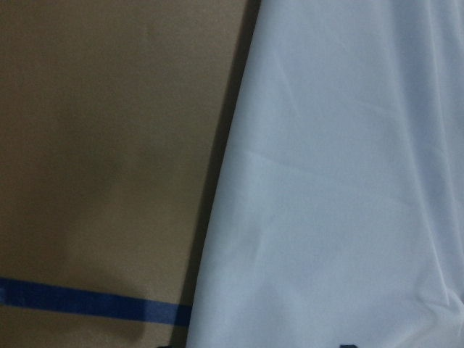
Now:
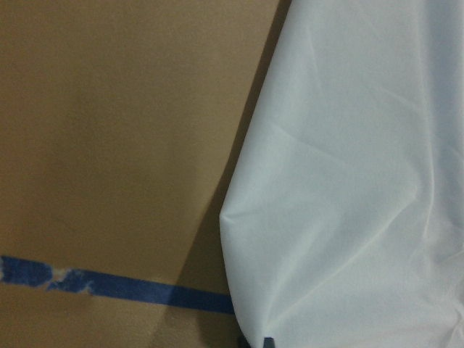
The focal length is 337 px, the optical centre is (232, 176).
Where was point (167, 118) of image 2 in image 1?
[92, 106]
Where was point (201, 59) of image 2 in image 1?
[130, 42]
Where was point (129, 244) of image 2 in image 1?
[49, 247]
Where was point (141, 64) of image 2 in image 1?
[58, 46]
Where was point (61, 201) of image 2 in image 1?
out of view
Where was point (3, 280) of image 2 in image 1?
out of view
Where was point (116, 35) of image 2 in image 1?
[27, 13]
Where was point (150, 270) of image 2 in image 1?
[77, 276]
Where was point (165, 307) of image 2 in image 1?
[97, 317]
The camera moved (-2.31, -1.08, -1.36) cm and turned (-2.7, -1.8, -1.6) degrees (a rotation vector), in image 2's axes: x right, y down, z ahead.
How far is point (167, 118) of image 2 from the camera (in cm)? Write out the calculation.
In image 1: (92, 106)
Lens distortion: small
With the camera's turn undone = (92, 106) rotated by (2.7, 1.8, 1.6) degrees = (105, 86)
Parallax in x = 105 - 167 = -62 px
Pixels from centre = 105 - 232 = -127 px
Depth = (focal length * move right - pixels from centre * move ahead) / parallax = (337 * (-2.31) - (-127) * (-1.36)) / (-62) = (-778.47 - 172.72) / (-62) = -951.19 / (-62) = 15.3 cm
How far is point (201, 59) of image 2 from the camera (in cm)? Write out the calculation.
In image 1: (130, 42)
Lens distortion: small
With the camera's turn undone = (130, 42) rotated by (2.7, 1.8, 1.6) degrees = (144, 22)
Parallax in x = 144 - 201 = -57 px
Pixels from centre = 144 - 232 = -88 px
Depth = (focal length * move right - pixels from centre * move ahead) / parallax = (337 * (-2.31) - (-88) * (-1.36)) / (-57) = (-778.47 - 119.68) / (-57) = -898.15 / (-57) = 15.8 cm
